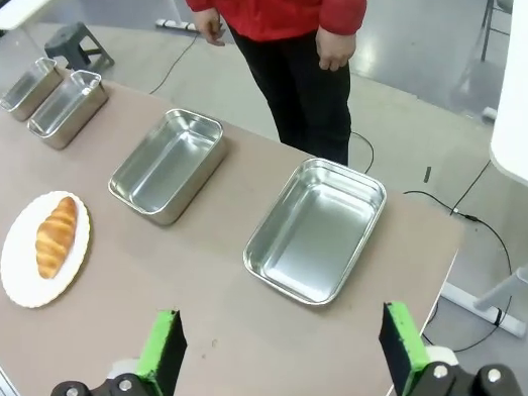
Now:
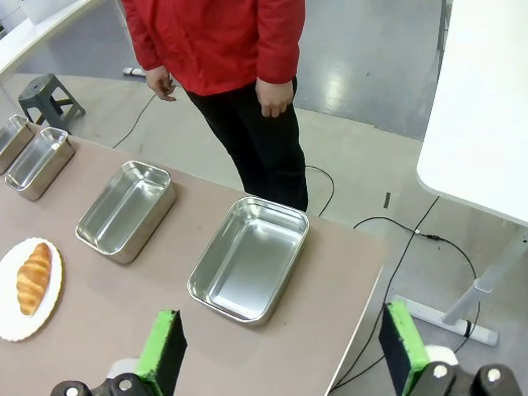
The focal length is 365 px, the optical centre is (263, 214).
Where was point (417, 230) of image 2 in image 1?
[456, 209]
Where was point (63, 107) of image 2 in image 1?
[91, 57]
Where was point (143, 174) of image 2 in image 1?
[189, 124]
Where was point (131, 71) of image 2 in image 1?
[164, 23]
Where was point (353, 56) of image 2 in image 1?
[398, 23]
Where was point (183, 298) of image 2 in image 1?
[234, 270]
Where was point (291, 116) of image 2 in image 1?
[345, 74]
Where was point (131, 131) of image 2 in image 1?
[162, 84]
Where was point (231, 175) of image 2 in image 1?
[266, 134]
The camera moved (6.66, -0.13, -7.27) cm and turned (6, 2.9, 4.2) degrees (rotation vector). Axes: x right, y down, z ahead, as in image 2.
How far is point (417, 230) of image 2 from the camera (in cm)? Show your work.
In image 1: (456, 209)
Lens distortion: too large to triangulate
Estimated depth ≈ 149.6 cm
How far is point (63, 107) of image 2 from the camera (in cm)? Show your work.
In image 1: (91, 57)
Lens distortion: too large to triangulate
Estimated depth ≈ 252.7 cm
